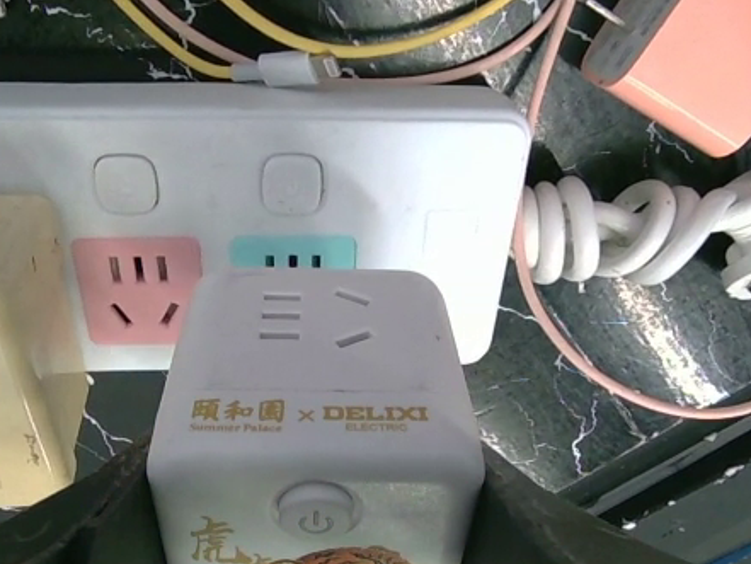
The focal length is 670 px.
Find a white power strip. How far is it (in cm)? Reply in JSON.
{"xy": [406, 178], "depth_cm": 17.1}
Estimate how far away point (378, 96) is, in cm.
16.5
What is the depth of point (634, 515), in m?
0.306
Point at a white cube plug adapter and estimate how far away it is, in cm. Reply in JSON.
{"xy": [315, 460], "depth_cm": 10.4}
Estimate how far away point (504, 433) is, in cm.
26.9
